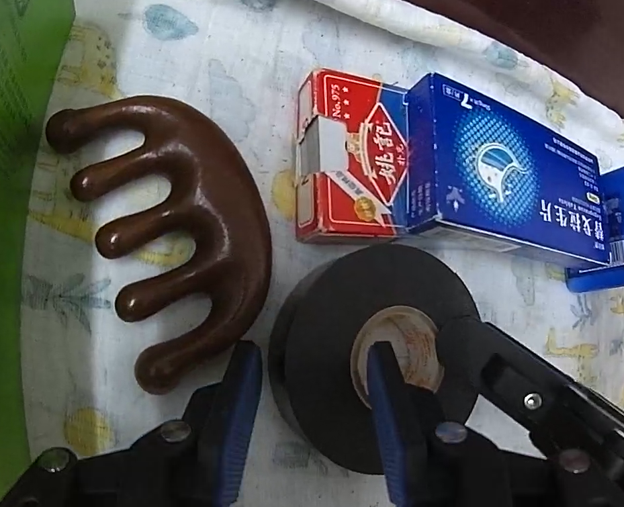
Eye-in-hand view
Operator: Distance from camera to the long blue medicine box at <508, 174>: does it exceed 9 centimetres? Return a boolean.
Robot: True
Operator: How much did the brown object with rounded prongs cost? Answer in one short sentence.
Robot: I can't tell its price from the photo.
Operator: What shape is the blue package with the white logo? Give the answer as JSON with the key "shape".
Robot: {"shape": "rectangular box"}
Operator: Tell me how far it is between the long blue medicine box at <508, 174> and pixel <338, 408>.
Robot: Approximately 9.7 centimetres
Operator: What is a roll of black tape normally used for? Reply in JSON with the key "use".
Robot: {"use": "wrapping, sealing or sticking things together"}
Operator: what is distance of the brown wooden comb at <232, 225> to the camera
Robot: Approximately 11.5 centimetres
